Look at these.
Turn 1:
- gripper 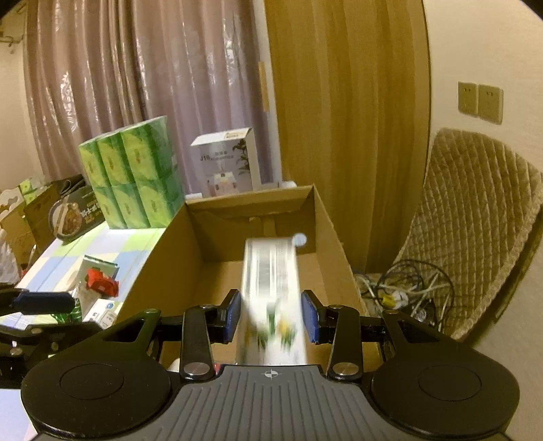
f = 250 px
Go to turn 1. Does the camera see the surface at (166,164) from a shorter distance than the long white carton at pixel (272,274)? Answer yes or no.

no

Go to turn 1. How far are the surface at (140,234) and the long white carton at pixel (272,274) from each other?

0.544 m

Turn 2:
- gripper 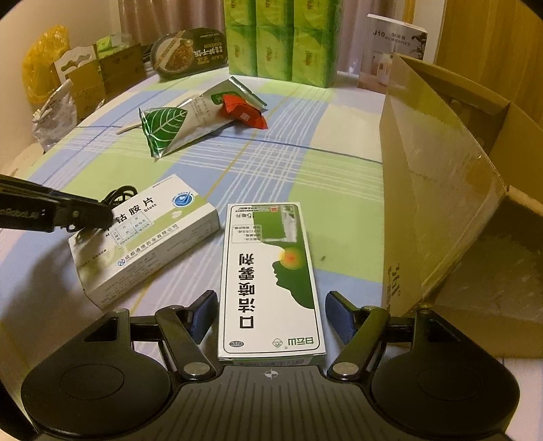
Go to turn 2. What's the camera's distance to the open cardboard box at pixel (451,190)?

0.086 m

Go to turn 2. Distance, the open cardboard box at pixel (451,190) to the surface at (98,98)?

1.329 m

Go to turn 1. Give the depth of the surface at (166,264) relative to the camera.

0.306 m

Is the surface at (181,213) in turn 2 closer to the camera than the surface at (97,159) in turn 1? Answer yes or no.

yes

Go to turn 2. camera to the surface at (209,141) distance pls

0.307 m

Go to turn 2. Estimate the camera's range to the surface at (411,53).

0.358 m

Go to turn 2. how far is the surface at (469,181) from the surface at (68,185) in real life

0.393 m

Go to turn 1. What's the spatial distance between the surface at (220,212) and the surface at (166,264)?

0.127 m

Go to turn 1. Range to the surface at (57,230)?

0.547 m

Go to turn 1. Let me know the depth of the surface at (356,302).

0.181 m

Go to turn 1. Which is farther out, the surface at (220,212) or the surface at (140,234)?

the surface at (140,234)

